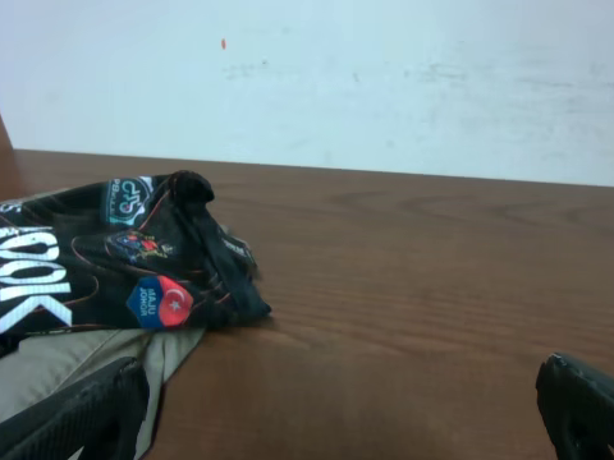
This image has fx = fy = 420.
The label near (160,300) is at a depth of 26.5 cm.
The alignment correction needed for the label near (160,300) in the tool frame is 11.8 cm to the left and 8.5 cm down.
